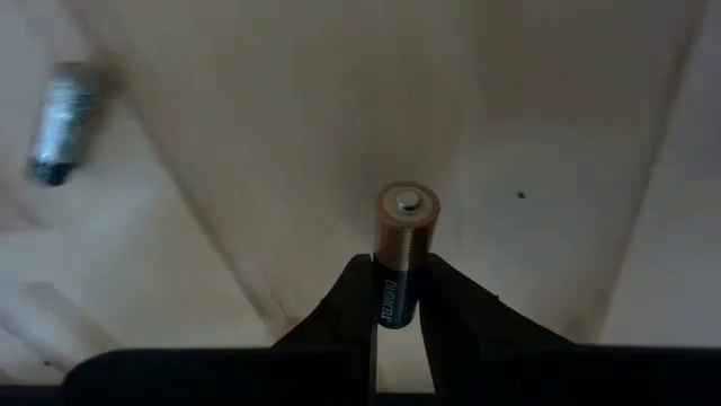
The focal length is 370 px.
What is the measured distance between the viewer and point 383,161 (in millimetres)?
103

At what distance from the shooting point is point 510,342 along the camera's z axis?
0.190 feet

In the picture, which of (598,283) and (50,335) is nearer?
(598,283)

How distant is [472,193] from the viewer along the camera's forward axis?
106 mm

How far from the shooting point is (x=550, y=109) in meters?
0.088

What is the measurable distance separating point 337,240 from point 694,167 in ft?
0.333

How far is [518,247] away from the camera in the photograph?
11.7 centimetres

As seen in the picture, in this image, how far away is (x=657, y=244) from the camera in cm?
10.9

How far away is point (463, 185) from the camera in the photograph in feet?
0.343

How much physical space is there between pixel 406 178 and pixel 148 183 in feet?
0.275

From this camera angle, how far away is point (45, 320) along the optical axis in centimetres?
18.7

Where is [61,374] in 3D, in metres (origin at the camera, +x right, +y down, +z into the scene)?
(-0.191, 0.107, 0.229)

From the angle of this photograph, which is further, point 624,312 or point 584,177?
point 624,312

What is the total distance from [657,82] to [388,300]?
0.265ft

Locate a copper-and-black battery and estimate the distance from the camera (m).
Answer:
(402, 244), 0.084 m

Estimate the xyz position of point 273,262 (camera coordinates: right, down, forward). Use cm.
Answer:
(-3.3, 2.1, 13.6)

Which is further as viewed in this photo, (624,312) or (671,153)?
(624,312)

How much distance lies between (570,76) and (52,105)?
0.131m
